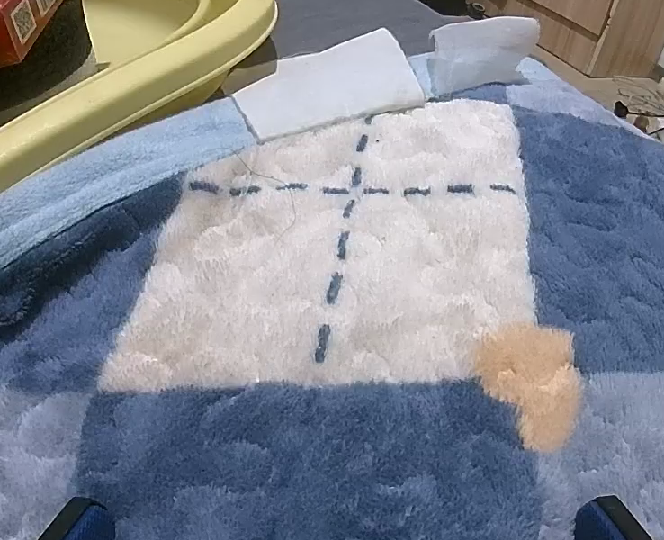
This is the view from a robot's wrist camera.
| the spot at pixel [400, 296] distance from lens | 13.8 cm |
| depth to the spot at pixel [42, 293] | 13.8 cm |
| depth to the spot at pixel [121, 208] | 15.4 cm |
| nearer item, the spot at pixel [22, 122] vs the spot at pixel [384, 391] | the spot at pixel [384, 391] |
| the spot at pixel [471, 497] camera distance | 10.1 cm |
| Distance (the spot at pixel [400, 296], the spot at pixel [42, 293]) | 9.5 cm |
| distance from camera to the spot at pixel [30, 436] | 10.9 cm |
